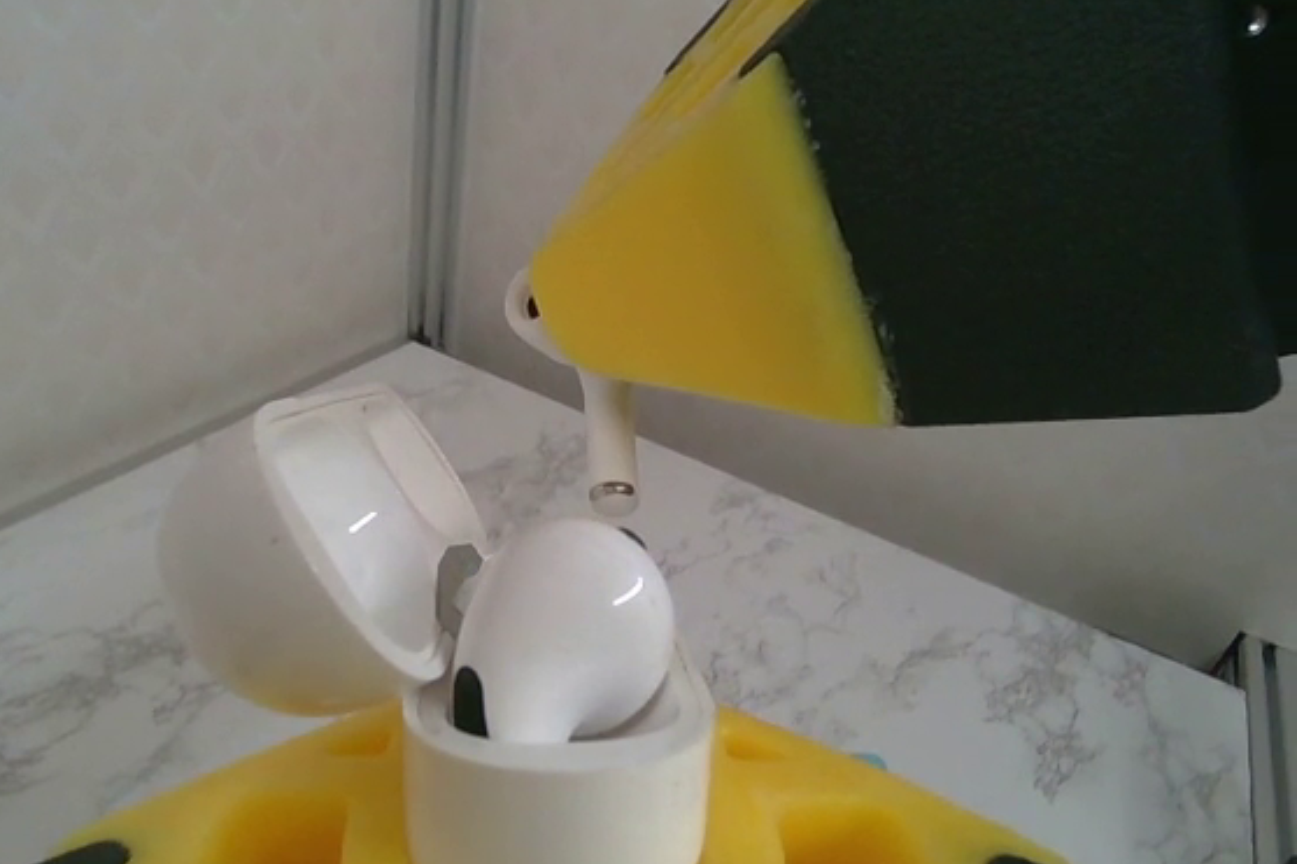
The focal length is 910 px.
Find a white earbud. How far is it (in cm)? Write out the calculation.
Position in the image: (564, 648)
Endpoints: (462, 631), (674, 631)
Apparent span = 674 - 462 = 212 px
Physical span ≈ 1.4 cm
Depth = focal length * physical span / apparent span = 910 * 1.4 / 212 = 6.0 cm
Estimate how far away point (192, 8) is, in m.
0.580
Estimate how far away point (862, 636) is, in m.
0.588
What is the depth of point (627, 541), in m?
0.063
